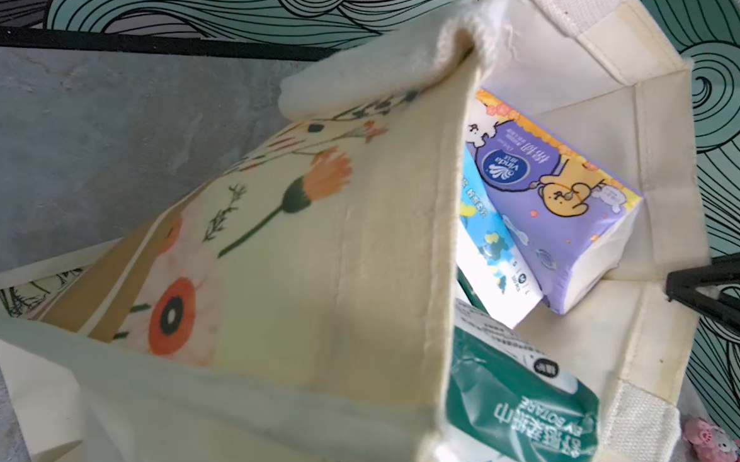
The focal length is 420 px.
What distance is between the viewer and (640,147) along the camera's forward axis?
296mm

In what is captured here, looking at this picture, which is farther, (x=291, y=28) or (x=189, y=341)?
(x=291, y=28)

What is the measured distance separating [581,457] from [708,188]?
2.160 feet

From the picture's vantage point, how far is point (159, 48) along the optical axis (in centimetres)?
44.9

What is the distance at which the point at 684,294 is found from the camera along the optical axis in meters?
0.276

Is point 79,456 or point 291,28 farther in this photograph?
point 291,28

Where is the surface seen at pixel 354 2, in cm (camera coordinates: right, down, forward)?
(-2.1, -28.6, 55.7)

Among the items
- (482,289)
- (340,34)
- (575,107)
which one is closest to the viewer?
(482,289)

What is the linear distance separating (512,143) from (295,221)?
0.197m

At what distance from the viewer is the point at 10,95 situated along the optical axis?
357 mm

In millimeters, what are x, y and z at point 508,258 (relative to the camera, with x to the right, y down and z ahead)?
(85, 16, 263)

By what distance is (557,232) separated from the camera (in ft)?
0.825

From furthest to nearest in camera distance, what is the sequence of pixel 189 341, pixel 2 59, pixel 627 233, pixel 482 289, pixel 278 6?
pixel 278 6 > pixel 2 59 > pixel 627 233 > pixel 482 289 > pixel 189 341

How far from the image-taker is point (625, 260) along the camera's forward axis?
0.975ft

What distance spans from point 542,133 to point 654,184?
0.084 metres

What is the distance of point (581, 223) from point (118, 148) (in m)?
0.384

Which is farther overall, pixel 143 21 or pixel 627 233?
pixel 143 21

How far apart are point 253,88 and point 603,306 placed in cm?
40.1

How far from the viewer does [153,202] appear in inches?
14.84

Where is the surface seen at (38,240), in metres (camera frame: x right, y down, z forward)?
(-0.259, 0.007, 0.325)

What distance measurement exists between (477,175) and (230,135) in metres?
0.280

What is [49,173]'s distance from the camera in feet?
1.137

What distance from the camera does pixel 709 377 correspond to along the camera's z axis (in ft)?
2.192
